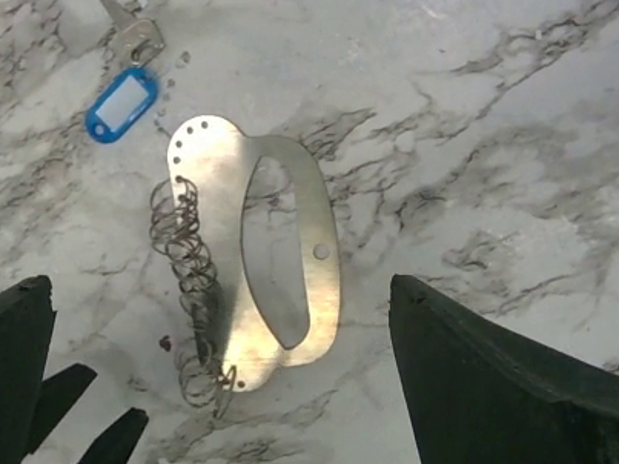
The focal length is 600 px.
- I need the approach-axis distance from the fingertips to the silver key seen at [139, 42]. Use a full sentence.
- The approach depth from the fingertips to the silver key seen at [139, 42] is about 19.0cm.
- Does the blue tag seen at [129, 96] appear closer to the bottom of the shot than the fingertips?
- No.
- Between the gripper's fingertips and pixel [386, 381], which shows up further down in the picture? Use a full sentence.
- In the picture, pixel [386, 381] appears further down.
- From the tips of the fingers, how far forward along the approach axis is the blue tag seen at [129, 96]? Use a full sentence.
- In the gripper's forward direction, the gap from the tips to the blue tag seen at [129, 96] measures 17.1cm.
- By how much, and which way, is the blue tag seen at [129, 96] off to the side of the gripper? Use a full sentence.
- Measured sideways from the fingers, the position of the blue tag seen at [129, 96] is 5.2cm to the left.
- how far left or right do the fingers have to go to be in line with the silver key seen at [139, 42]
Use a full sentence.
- The lateral offset of the silver key seen at [139, 42] from the gripper fingertips is 4.6cm to the left.
